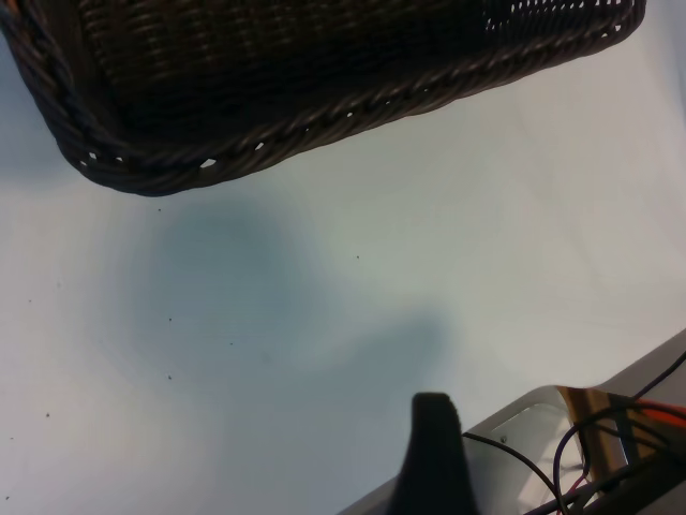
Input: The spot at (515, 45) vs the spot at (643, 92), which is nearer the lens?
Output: The spot at (515, 45).
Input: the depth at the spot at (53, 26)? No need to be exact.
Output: 203 mm.
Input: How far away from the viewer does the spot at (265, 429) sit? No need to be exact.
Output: 314 mm.
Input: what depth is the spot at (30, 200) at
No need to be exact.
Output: 270 mm.
